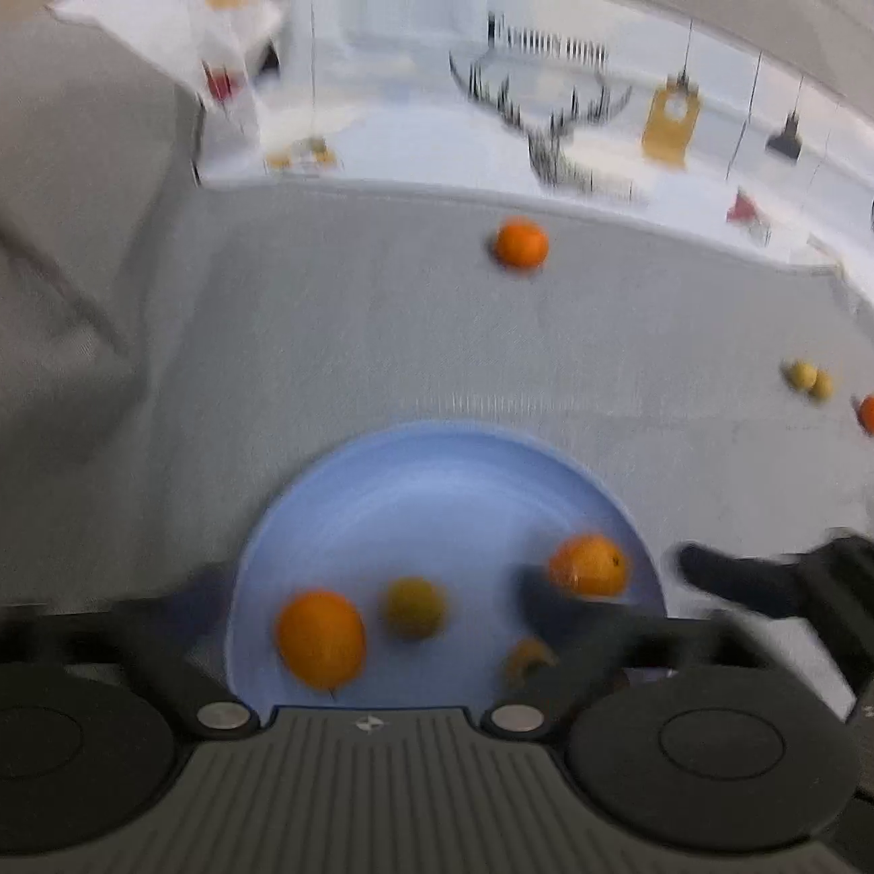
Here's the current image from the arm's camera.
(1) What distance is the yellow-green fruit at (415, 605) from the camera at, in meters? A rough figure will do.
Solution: Around 0.20 m
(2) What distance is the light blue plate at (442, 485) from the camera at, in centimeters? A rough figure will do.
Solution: Around 23 cm
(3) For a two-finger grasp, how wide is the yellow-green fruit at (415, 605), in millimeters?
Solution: Around 28 mm
